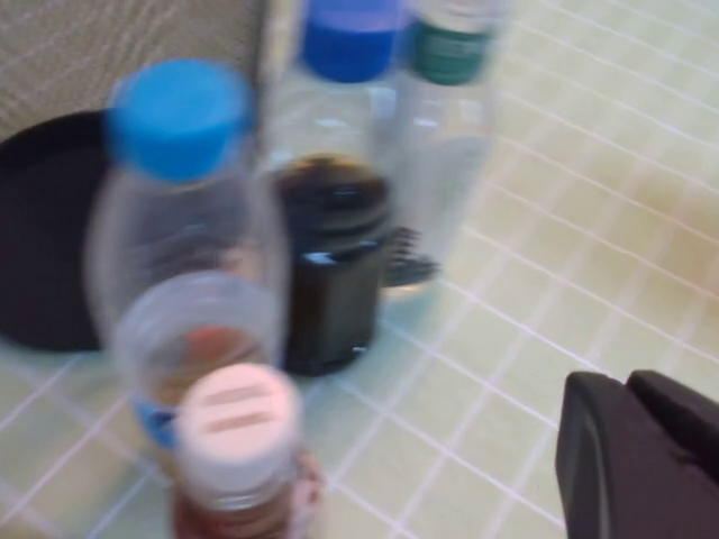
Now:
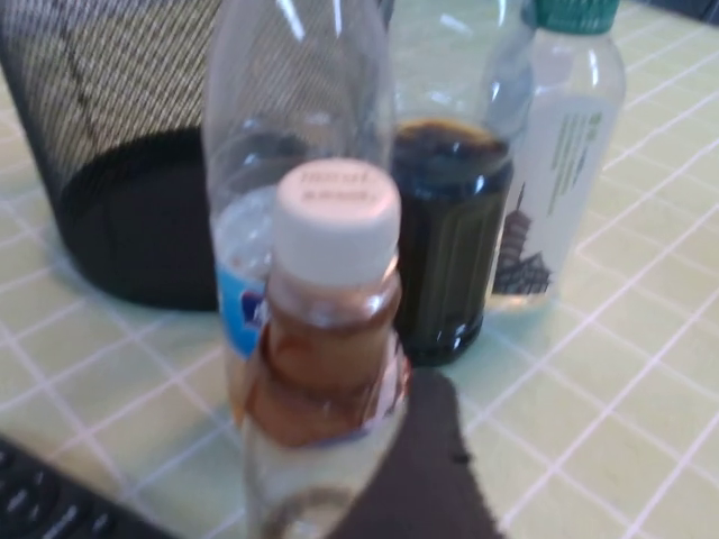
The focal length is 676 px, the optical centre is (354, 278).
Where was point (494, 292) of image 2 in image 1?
[388, 286]
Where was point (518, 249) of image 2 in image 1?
[406, 253]
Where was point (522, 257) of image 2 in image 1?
[411, 259]
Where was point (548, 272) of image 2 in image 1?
[436, 264]
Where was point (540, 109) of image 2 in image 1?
[416, 149]
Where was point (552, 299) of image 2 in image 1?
[440, 279]
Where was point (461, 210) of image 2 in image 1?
[350, 270]
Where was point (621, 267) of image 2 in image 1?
[500, 235]
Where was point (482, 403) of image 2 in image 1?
[382, 400]
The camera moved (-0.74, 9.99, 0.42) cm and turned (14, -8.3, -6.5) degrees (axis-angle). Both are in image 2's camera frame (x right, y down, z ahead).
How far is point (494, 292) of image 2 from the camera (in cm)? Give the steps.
Match in image 1: (388, 286)
Lens distortion: small
Corrected for the turn = (388, 286) rotated by (-14, 8.3, 6.5) degrees = (480, 467)
Shift in y = 467 − 292 = 175 px
Pixels from centre = 467 − 278 = 189 px
Depth = (focal length × move down − pixels from centre × move ahead) ÷ shift = (676 × 9.99 − 189 × 0.42) ÷ 175 = (6753.24 − 79.38) ÷ 175 = 6673.86 ÷ 175 = 38.1 cm
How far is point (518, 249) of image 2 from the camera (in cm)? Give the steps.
Match in image 1: (406, 253)
Lens distortion: small
Corrected for the turn = (406, 253) rotated by (-14, 8.3, 6.5) degrees = (502, 434)
Shift in y = 434 − 249 = 185 px
Pixels from centre = 434 − 278 = 156 px
Depth = (focal length × move down − pixels from centre × move ahead) ÷ shift = (676 × 9.99 − 156 × 0.42) ÷ 185 = (6753.24 − 65.52) ÷ 185 = 6687.72 ÷ 185 = 36.1 cm
